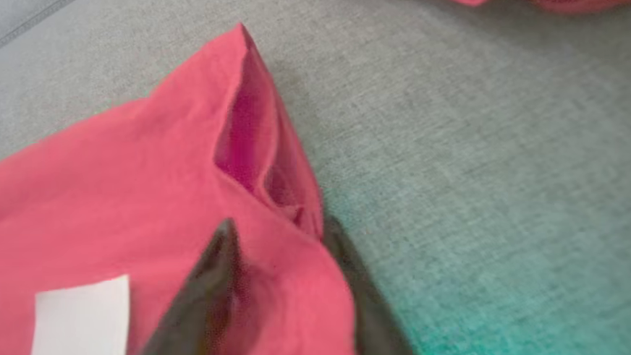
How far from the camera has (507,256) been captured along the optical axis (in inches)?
3.30

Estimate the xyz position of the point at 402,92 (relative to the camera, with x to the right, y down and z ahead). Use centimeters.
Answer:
(2.6, -2.6, 11.3)

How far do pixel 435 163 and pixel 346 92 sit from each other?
0.122 feet

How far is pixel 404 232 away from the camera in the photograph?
9.1cm

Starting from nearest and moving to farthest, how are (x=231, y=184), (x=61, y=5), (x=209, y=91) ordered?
(x=231, y=184)
(x=209, y=91)
(x=61, y=5)

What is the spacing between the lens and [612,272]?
0.079 meters

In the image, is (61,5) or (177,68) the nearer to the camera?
(177,68)

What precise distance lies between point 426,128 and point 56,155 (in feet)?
0.438

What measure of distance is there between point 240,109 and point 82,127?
0.071m

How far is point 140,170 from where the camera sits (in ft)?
0.395

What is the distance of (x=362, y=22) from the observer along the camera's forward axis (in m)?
0.134

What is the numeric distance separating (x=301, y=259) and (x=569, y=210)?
0.062m

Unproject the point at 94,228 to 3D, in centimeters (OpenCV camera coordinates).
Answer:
(-7.4, 1.7, 11.1)

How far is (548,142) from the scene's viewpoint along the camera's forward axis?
9.6cm

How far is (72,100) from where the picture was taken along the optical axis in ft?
0.511

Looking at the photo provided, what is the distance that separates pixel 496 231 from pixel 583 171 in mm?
26

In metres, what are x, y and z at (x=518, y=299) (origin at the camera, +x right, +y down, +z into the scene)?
(0.043, 0.026, 0.079)

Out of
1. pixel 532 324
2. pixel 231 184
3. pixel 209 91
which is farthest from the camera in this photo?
pixel 209 91

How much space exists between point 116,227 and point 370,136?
8.6cm

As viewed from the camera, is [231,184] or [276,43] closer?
[231,184]

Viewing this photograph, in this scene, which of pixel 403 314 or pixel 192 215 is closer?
pixel 403 314

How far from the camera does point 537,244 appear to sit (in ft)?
0.276

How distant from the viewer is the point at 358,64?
123 millimetres
